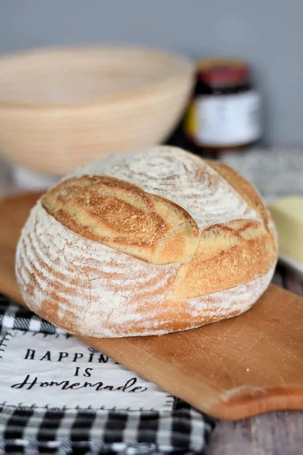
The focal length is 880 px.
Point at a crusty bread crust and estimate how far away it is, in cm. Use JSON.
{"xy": [146, 245], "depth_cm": 73.9}
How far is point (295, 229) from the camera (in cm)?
83.5
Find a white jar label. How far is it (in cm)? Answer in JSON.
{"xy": [228, 118], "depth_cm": 101.4}
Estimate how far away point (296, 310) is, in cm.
77.8
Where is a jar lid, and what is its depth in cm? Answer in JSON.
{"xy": [223, 72], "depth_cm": 100.9}
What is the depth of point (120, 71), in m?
1.038
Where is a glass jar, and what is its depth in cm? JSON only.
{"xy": [223, 108], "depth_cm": 100.9}
